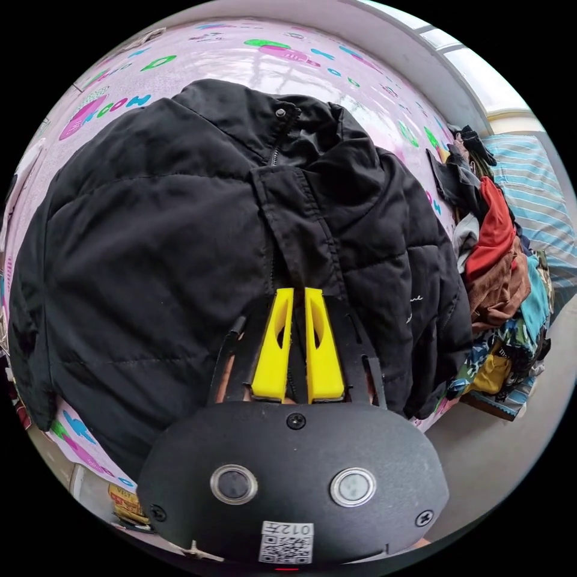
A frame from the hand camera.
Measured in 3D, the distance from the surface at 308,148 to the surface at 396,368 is 249 millimeters.
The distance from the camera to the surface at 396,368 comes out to 156 millimeters.
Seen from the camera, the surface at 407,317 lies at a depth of 153 millimeters.
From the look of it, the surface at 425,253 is 174 millimeters from the camera.
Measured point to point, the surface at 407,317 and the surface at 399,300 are 26 millimeters apart.
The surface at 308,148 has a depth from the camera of 130 millimeters.
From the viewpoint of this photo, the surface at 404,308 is 148 millimeters away.
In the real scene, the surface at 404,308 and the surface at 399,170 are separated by 158 millimeters, point to point.
